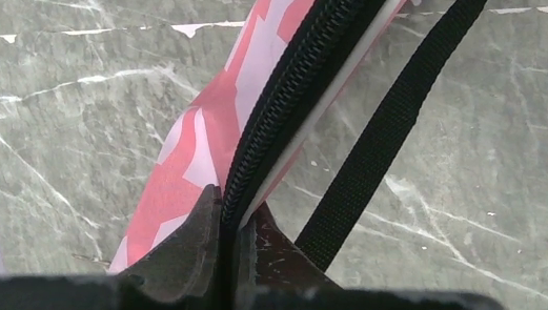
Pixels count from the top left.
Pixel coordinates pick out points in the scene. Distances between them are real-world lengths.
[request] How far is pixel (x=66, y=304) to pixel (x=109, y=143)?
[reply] around 39.0 centimetres
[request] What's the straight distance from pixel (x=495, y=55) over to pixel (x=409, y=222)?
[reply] around 12.1 centimetres
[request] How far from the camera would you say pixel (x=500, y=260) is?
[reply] around 30.1 centimetres
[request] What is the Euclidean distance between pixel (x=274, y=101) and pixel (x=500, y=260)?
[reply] around 25.4 centimetres
